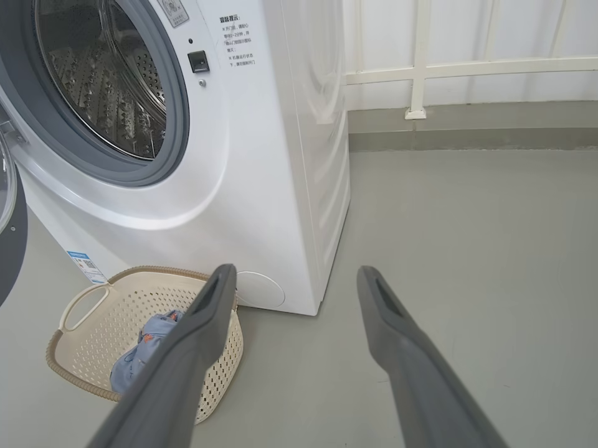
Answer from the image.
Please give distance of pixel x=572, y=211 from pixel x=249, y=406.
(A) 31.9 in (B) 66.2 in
(A) 31.9 in
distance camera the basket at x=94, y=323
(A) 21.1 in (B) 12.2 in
(A) 21.1 in
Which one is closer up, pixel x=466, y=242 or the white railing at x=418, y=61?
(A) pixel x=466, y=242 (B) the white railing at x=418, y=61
(A) pixel x=466, y=242
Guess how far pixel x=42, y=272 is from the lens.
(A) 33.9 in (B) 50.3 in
(A) 33.9 in
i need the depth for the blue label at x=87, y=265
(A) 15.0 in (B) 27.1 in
(B) 27.1 in
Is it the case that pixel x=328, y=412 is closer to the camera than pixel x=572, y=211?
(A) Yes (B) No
(A) Yes
